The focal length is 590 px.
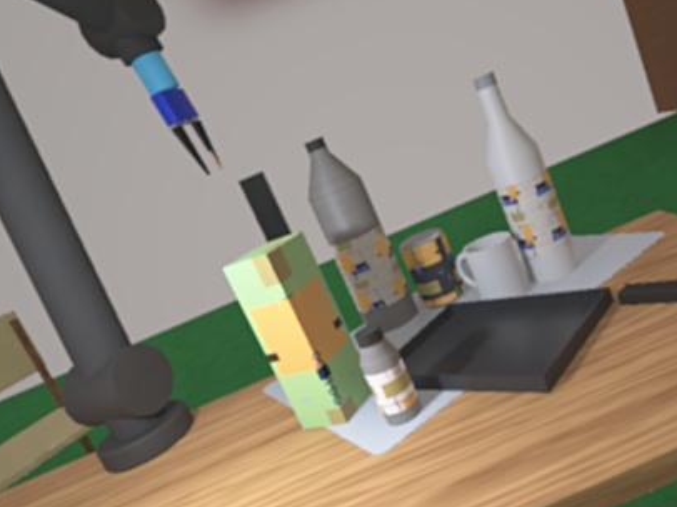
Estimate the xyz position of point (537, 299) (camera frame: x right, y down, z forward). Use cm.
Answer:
(25.7, 5.9, 73.8)

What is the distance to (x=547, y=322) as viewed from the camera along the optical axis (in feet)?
2.252

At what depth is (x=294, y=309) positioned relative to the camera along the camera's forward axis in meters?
0.661

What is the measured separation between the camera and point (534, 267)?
2.692 feet

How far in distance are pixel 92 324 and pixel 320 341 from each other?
13.87 inches

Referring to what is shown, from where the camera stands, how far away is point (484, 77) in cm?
77.6

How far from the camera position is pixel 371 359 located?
0.614 metres

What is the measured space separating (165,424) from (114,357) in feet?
0.383

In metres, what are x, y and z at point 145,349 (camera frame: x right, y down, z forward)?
(-0.269, 0.136, 0.881)

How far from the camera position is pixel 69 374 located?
2.925 ft

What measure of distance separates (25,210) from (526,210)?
2.176 feet

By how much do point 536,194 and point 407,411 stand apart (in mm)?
356

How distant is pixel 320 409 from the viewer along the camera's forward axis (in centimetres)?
69.5

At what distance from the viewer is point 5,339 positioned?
221.2cm

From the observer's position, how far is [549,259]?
0.802m

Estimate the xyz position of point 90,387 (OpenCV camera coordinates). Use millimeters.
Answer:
(-330, 181, 847)
